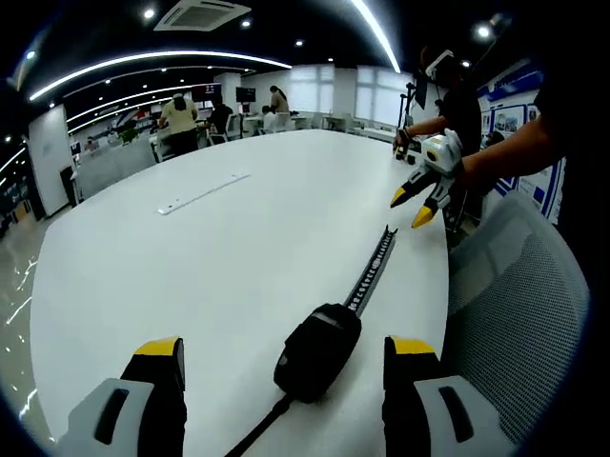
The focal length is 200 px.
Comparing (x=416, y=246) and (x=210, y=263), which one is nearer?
(x=210, y=263)

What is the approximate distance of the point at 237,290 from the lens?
0.836 feet

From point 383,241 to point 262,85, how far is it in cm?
745.7

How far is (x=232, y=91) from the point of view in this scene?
5.274 m

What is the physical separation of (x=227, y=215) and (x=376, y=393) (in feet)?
1.303

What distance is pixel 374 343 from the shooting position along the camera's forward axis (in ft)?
0.654

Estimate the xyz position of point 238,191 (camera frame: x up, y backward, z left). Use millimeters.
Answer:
(130, -500, 148)

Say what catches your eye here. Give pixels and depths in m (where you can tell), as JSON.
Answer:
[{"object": "case", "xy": [316, 351], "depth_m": 0.122}, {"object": "mesh chair seat", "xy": [515, 305]}]

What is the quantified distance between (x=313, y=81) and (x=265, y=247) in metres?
6.564

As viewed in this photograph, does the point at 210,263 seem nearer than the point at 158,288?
No

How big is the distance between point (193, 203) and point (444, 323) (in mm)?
559

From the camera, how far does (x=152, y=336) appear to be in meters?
0.182

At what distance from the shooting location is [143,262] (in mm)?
279

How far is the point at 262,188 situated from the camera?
52.3 cm

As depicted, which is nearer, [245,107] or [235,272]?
[235,272]

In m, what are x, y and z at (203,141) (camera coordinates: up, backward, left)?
(1.729, -2.918, 1.590)

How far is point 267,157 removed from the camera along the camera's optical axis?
790mm

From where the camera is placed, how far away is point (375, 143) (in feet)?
4.644
